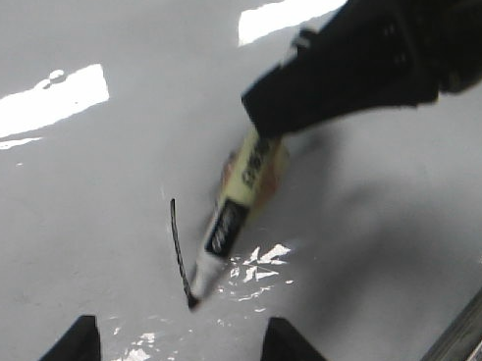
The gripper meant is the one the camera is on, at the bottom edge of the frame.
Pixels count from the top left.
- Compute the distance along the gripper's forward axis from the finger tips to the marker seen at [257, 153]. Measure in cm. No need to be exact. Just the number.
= 11
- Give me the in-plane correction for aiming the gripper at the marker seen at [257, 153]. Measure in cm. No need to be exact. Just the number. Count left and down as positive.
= [-4, -2]
